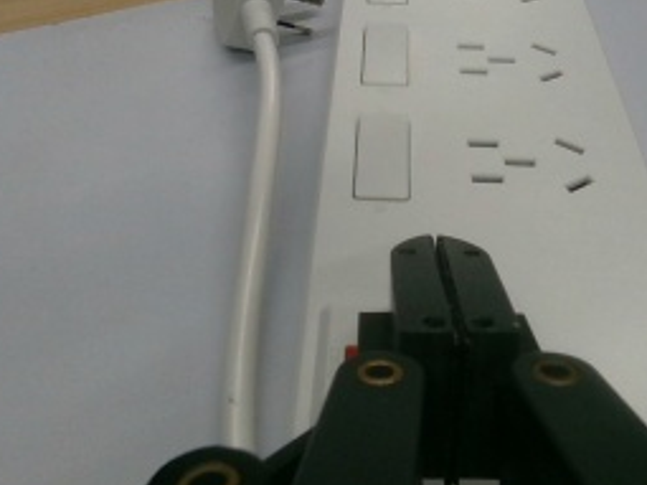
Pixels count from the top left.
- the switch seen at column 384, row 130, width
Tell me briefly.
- Close to 0.5 inches.
